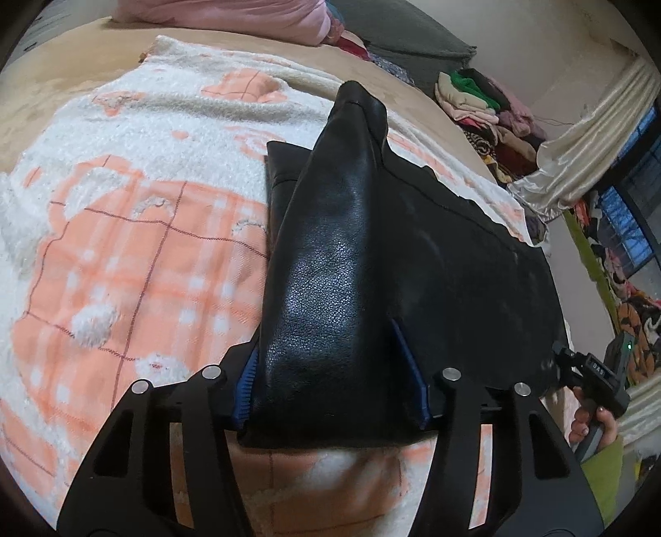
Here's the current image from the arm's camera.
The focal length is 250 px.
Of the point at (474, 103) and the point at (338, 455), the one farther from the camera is the point at (474, 103).
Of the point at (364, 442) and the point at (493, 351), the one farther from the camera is the point at (493, 351).
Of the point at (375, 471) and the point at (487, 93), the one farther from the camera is the point at (487, 93).
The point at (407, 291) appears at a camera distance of 14.8 cm.
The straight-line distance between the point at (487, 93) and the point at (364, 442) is 187.1 cm.
